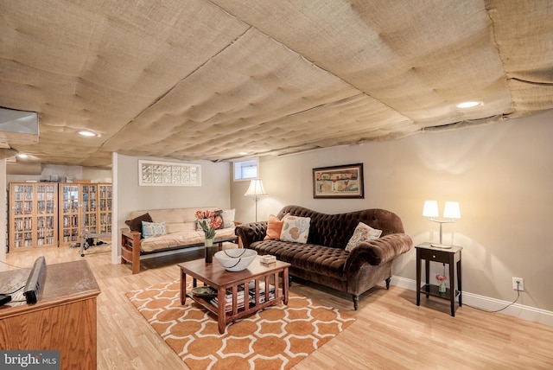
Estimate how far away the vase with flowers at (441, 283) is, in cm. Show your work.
Opposite edges: (441, 274), (441, 293)
Actual size ≈ 20.9 cm
Size in pixels = 293 - 274 = 19 px
Focal length ≈ 260 px
Depth = focal length * actual size / size in pixels = 260 * 20.9 / 19 = 286.0 cm
